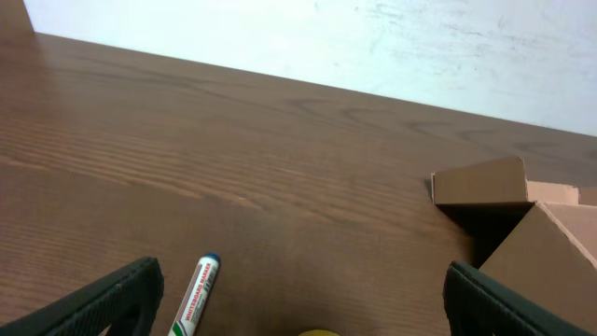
Question: Estimate how far the white marker @ x=201, y=281 sits to the left or right of the gripper tips. Measure in inches. Count right as positive.
Answer: -2.9

Question: Tell me whether the jaws would still fall short of the white marker @ x=201, y=281 once pushed 4.8 inches along their axis.
Answer: no

